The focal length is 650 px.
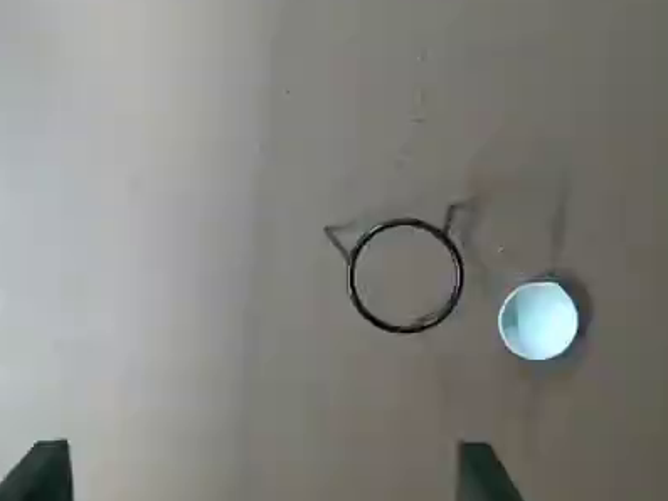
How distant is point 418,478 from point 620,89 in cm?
38.7

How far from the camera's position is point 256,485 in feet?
2.010

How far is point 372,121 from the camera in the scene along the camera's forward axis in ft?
1.876

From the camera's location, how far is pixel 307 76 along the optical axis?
569mm

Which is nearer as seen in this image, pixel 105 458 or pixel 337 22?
pixel 337 22

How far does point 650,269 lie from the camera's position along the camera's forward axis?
0.578m

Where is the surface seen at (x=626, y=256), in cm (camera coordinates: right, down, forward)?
(25.4, 0.5, 57.7)

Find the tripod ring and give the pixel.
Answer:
(408, 271)

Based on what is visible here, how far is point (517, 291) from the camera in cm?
56.8

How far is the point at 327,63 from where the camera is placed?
0.567 m

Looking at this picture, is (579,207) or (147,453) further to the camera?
(147,453)

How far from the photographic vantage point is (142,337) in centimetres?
60.1

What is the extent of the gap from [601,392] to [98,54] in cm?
54.3

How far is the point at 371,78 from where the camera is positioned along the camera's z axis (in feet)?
1.862

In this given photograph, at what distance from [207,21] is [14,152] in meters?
0.217

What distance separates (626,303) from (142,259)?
0.434 m

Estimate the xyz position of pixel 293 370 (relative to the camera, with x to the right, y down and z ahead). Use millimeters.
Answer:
(-38, 109, 599)
